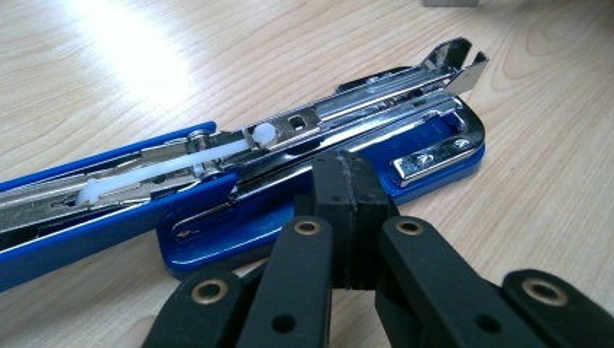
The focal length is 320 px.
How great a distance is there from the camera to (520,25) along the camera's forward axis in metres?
0.197

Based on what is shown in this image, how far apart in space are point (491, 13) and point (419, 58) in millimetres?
74

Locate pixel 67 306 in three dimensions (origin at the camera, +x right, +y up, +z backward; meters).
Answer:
(-0.078, -0.043, -0.102)

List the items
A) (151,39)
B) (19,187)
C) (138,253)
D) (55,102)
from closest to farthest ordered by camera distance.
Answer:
(19,187), (138,253), (55,102), (151,39)

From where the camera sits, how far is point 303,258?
0.202ft

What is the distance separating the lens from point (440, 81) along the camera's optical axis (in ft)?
0.386

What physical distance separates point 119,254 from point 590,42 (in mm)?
269

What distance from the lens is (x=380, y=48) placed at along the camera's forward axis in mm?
182

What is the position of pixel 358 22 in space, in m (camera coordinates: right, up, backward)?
(0.032, 0.095, -0.197)

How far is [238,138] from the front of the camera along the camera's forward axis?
0.102 m

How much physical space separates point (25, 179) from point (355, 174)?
3.68 inches

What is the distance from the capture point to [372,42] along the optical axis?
185 mm

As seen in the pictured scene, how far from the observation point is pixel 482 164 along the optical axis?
136mm

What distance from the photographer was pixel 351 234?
0.257 ft

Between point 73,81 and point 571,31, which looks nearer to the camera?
point 73,81

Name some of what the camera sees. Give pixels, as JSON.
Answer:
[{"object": "blue stapler", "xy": [238, 187]}]

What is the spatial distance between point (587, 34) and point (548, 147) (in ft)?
0.353

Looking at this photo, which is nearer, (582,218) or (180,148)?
(180,148)
